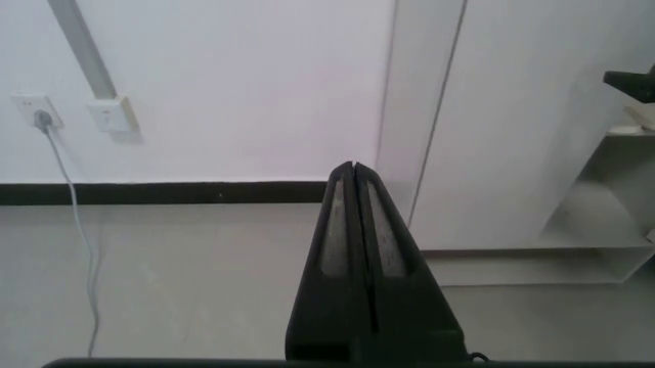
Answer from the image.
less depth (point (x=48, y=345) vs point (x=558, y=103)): point (x=558, y=103)
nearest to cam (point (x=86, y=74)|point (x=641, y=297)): point (x=86, y=74)
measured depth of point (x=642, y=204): 20.5 inches
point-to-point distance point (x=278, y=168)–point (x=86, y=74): 13.0 inches
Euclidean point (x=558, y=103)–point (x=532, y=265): 14.9 inches
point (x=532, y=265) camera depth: 23.7 inches
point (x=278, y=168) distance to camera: 25.0 inches
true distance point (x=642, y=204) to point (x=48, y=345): 37.2 inches
